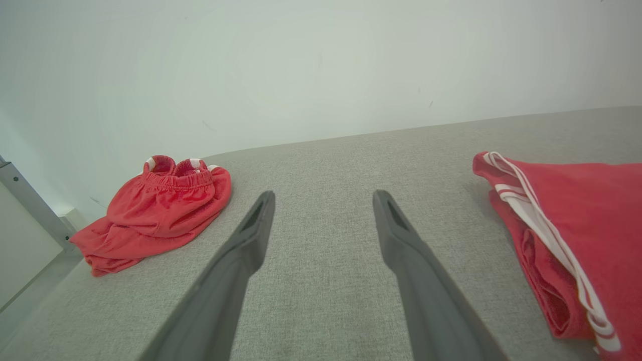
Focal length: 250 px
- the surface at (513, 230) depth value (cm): 21.1
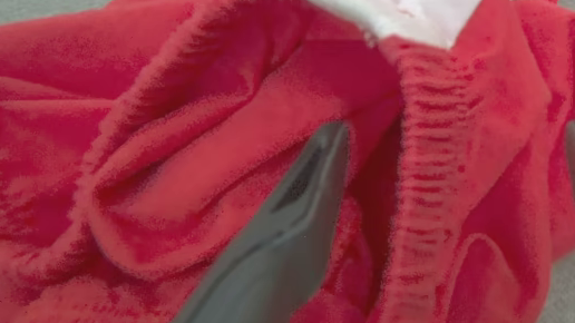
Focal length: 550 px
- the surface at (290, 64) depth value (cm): 11.9
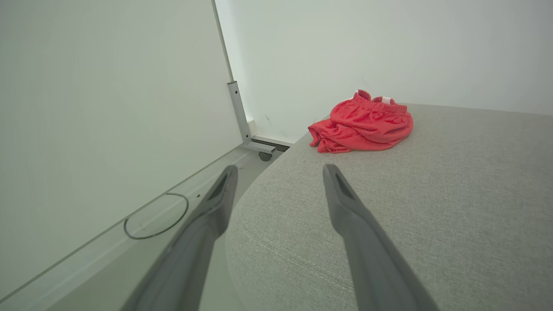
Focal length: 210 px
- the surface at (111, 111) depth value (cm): 61.6
